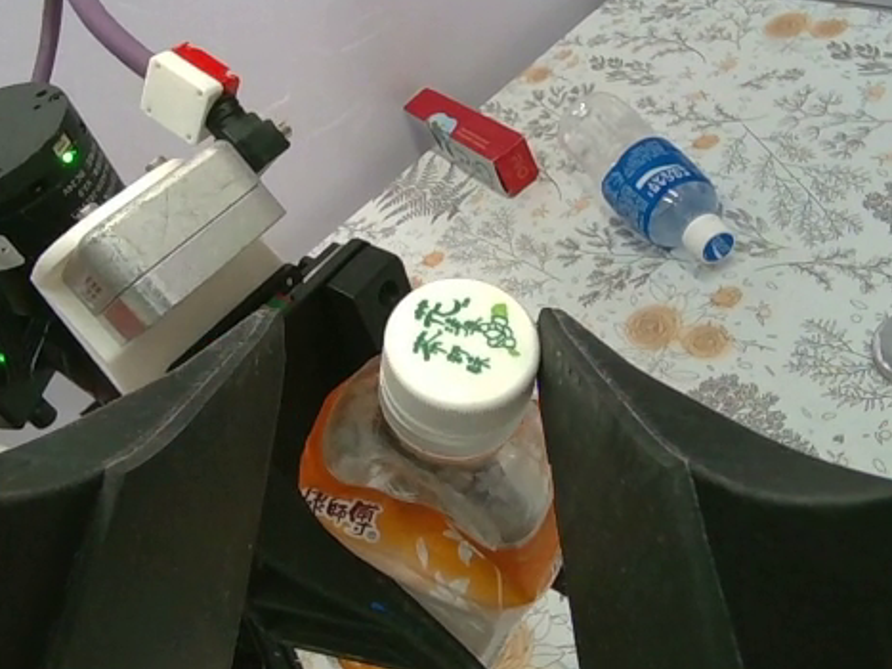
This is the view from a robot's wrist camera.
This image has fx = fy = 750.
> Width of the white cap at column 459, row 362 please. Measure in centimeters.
2.8 centimetres
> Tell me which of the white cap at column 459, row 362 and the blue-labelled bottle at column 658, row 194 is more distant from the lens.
the blue-labelled bottle
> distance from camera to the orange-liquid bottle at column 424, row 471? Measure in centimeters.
16.5 centimetres
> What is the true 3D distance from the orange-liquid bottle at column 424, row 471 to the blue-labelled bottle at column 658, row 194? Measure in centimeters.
43.4 centimetres
